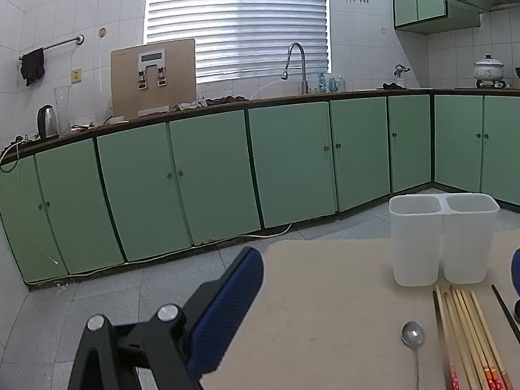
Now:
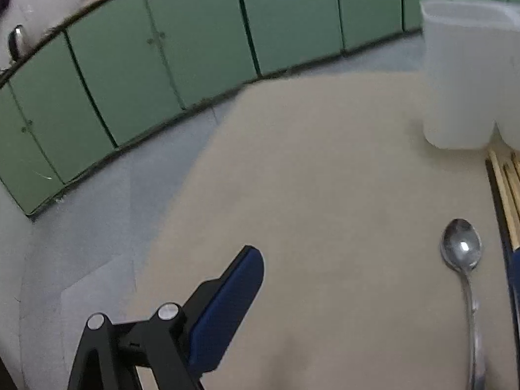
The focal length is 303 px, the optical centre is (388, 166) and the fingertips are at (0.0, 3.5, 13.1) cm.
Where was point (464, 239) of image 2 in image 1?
[414, 330]
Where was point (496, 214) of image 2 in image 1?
[436, 319]
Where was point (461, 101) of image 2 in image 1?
[411, 257]
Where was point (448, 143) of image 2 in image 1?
[409, 283]
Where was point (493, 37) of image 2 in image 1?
[428, 219]
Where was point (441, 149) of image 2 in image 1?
[405, 287]
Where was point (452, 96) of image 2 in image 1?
[406, 255]
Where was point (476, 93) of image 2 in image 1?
[419, 252]
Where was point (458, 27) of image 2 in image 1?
[407, 216]
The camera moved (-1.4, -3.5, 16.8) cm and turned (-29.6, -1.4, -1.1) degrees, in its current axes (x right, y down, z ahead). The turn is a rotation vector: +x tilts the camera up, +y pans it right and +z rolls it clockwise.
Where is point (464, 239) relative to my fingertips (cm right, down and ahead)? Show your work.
Same point in image 1: (414, 330)
Lens distortion: too large to triangulate
Depth: about 18.9 cm
Right of the camera: about 4.9 cm
Down from the camera: about 4.8 cm
Offset = (right, down, depth) - fingertips = (4.9, 4.8, 18.9) - (0.0, 3.5, 13.1) = (4.9, 1.3, 5.8) cm
Would the fingertips close on that exact spot? no
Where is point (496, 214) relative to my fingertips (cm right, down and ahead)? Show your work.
Same point in image 1: (436, 319)
Lens distortion: too large to triangulate
Depth: about 20.6 cm
Right of the camera: about 7.7 cm
Down from the camera: about 3.4 cm
Offset = (right, down, depth) - fingertips = (7.7, 3.4, 20.6) - (0.0, 3.5, 13.1) = (7.7, -0.1, 7.5) cm
Would the fingertips close on that exact spot? no
